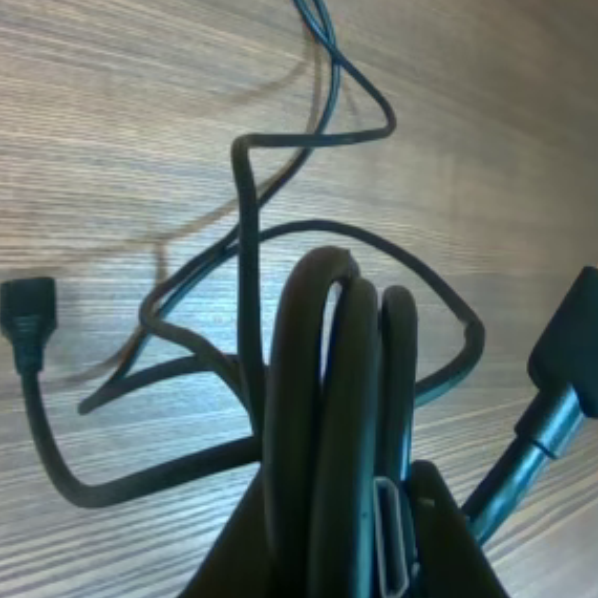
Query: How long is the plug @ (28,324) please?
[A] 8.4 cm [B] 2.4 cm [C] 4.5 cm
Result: C
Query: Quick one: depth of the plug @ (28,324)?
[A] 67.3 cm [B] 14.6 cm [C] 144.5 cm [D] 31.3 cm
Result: D
